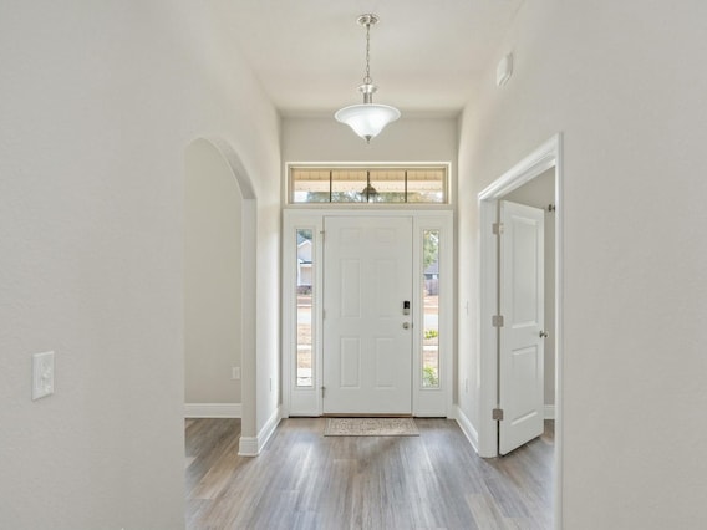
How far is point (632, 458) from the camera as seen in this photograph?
1.55 meters

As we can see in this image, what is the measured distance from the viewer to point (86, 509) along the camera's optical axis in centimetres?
154

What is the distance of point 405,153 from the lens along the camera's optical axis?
4794mm

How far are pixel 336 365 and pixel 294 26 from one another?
3.06 metres

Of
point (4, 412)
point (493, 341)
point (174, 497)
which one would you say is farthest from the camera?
point (493, 341)

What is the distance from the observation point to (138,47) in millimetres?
1888

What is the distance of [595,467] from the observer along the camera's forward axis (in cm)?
182

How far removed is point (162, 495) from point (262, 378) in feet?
6.15

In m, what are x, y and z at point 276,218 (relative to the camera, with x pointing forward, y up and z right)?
(4.64, 0.44, -0.73)

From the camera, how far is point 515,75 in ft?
9.23

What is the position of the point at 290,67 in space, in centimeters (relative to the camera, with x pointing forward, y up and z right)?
(361, 146, -46)

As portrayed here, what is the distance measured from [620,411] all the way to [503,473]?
1999mm

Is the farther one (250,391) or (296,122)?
(296,122)

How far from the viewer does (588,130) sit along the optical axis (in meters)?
1.86

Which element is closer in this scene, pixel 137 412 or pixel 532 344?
pixel 137 412

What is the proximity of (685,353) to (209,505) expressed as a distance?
2714 millimetres

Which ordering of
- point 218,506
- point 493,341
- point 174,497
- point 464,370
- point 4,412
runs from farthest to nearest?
point 464,370 > point 493,341 > point 218,506 > point 174,497 > point 4,412

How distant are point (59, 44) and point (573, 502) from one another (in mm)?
2477

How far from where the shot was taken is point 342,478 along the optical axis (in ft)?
10.9

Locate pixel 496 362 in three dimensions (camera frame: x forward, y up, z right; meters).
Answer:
(3.70, -0.75, 1.10)

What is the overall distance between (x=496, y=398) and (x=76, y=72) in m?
3.35

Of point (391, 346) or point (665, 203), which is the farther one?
point (391, 346)

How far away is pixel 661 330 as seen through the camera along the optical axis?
4.54ft
